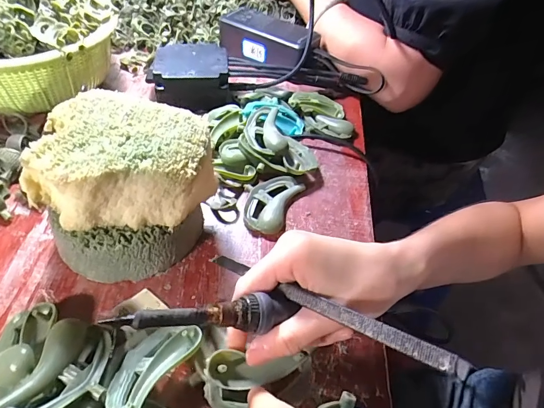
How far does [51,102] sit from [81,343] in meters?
0.267

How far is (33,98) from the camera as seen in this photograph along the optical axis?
0.362 m

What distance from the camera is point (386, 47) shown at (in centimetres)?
42.9

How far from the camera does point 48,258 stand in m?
0.284

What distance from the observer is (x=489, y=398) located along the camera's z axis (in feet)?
1.170

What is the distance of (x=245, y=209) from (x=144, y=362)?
14.4 cm

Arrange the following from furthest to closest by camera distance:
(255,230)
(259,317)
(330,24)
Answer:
1. (330,24)
2. (255,230)
3. (259,317)

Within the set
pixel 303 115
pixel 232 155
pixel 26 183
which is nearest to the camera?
pixel 26 183

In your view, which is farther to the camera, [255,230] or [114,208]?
[255,230]

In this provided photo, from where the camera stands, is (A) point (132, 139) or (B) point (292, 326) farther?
(A) point (132, 139)

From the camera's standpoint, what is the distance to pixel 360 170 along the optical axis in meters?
0.373

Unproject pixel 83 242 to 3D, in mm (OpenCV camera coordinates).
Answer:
(-127, 26, 248)

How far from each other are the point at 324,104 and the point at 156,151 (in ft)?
0.816

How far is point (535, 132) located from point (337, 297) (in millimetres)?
1574

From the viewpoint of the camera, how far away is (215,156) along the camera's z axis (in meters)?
0.361

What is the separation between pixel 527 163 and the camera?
1488 millimetres

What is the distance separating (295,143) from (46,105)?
0.256m

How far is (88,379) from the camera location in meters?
0.207

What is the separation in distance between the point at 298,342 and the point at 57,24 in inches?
14.11

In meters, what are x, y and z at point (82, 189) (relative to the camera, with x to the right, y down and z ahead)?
(-0.112, -0.008, 0.218)

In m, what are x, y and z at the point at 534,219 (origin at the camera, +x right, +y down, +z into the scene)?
(0.227, 0.014, 0.318)

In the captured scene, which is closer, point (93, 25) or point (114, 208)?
point (114, 208)

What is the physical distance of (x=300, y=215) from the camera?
1.079 feet
